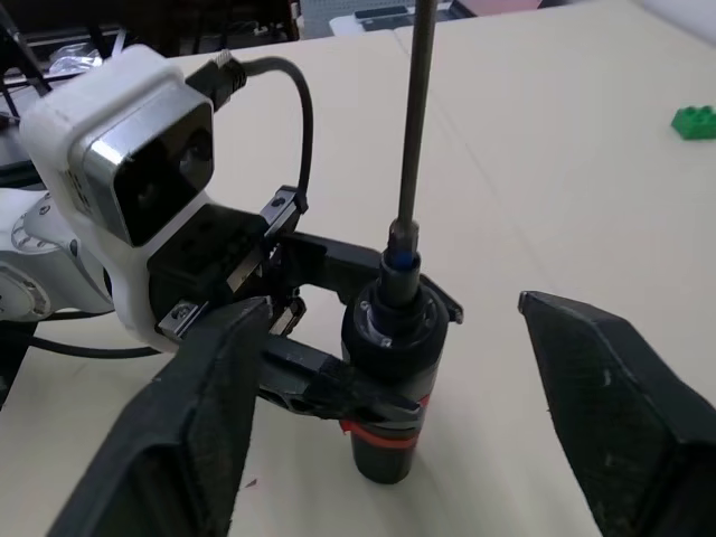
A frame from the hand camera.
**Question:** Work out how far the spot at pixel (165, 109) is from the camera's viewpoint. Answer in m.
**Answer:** approximately 0.126 m

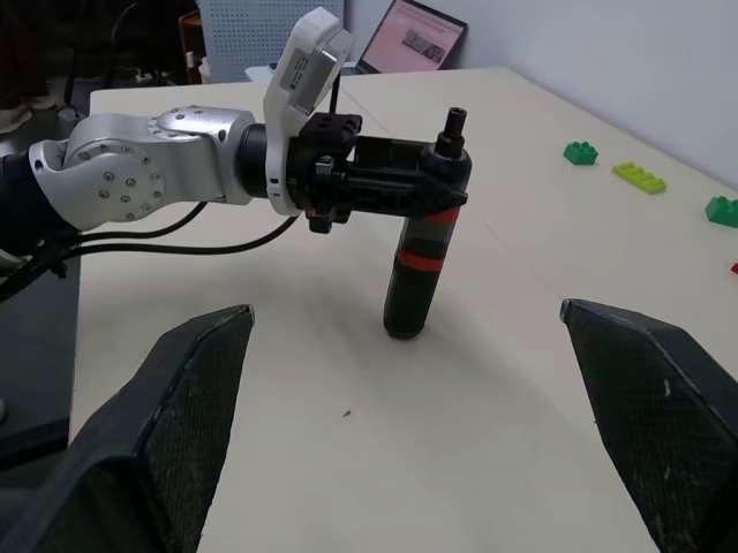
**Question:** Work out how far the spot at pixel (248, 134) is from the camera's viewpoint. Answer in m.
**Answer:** approximately 0.283 m

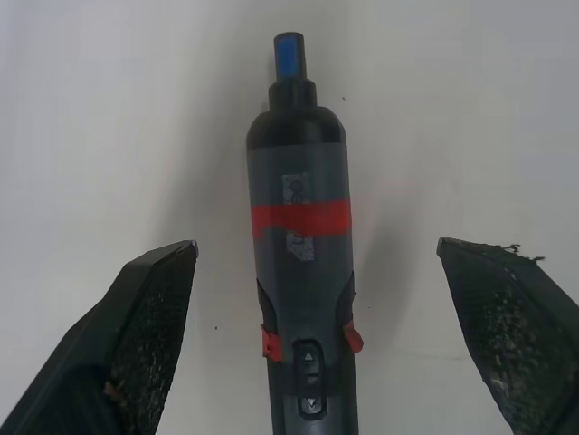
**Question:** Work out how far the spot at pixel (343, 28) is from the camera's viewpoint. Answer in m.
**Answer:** approximately 0.129 m

